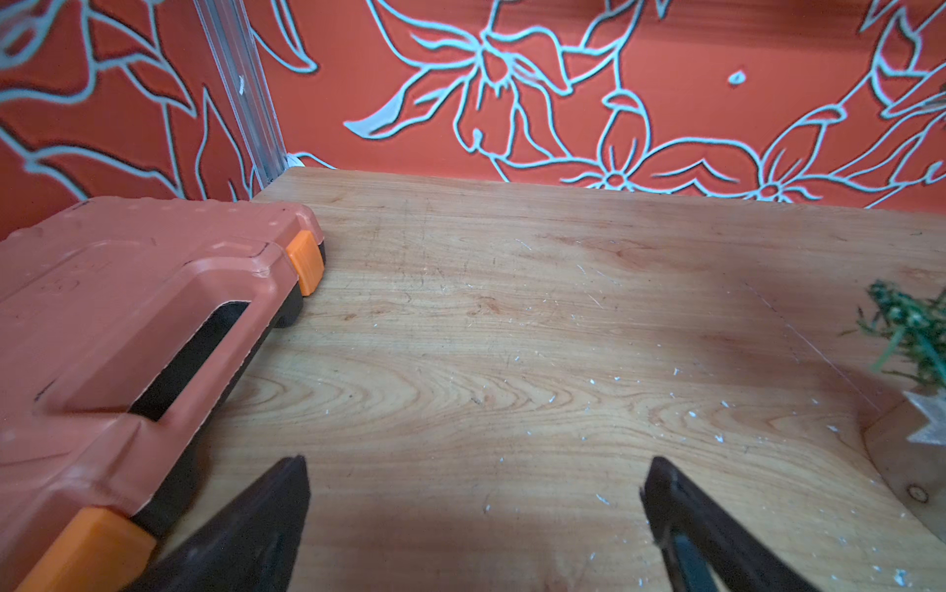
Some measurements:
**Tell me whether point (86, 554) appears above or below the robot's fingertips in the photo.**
below

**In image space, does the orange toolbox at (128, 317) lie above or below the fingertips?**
above

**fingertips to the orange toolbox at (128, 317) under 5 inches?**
no

